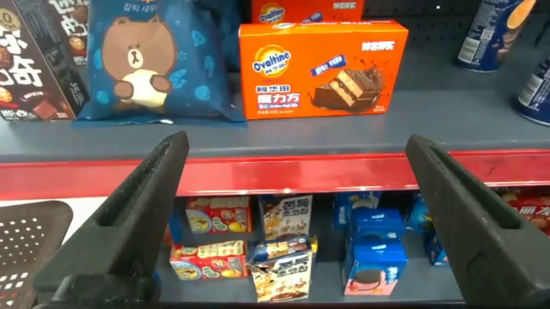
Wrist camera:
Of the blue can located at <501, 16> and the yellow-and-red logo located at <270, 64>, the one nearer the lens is the yellow-and-red logo.
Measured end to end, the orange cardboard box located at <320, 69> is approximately 17.1 cm.
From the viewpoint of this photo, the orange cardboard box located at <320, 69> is 30.7 cm away.
